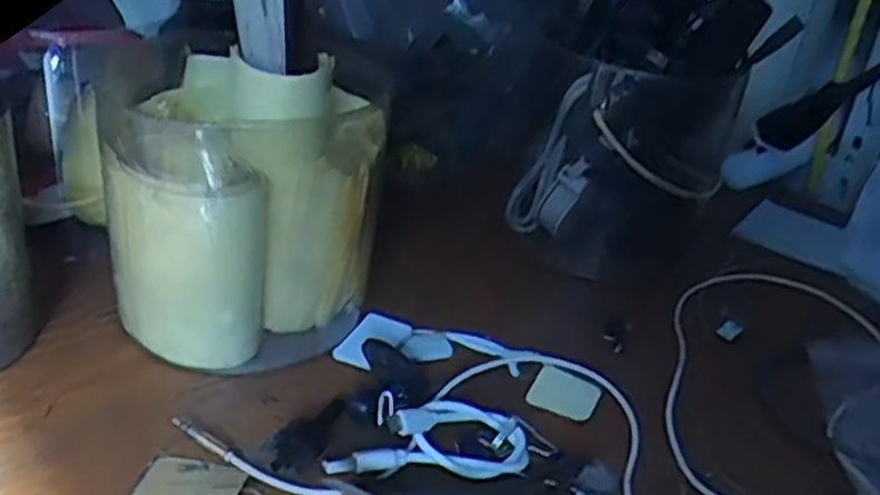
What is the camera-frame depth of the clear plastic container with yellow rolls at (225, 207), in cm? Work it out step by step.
Opposite edges: (231, 47), (231, 372)
Actual size across the view ~ 15.4 cm
Size in pixels = 372 - 47 = 325 px
Focal length ~ 850 px
Depth = focal length * actual size / size in pixels = 850 * 15.4 / 325 = 40.3 cm
